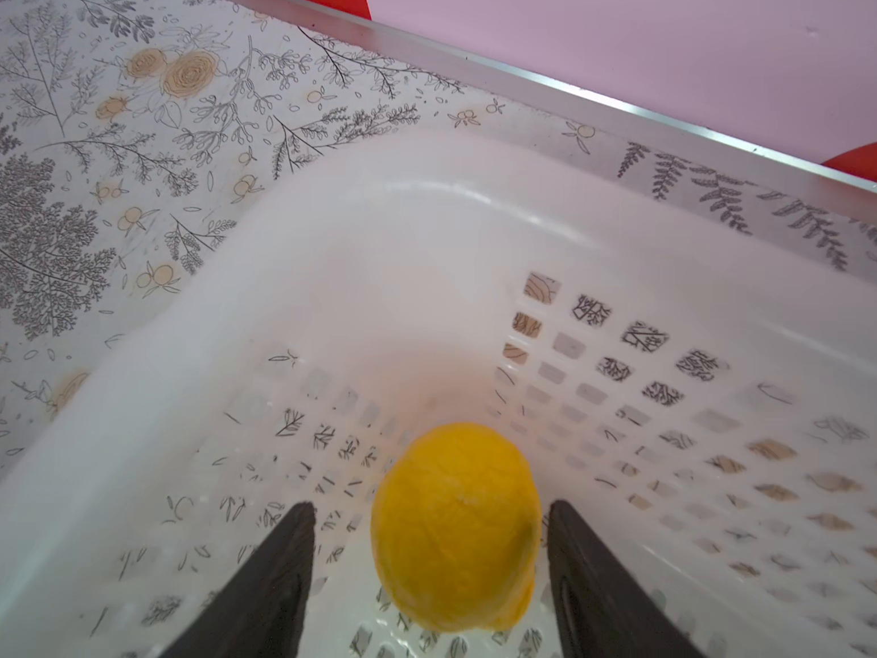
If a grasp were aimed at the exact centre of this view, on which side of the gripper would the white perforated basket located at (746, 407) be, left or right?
right
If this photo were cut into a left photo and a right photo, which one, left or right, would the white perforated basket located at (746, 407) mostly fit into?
right
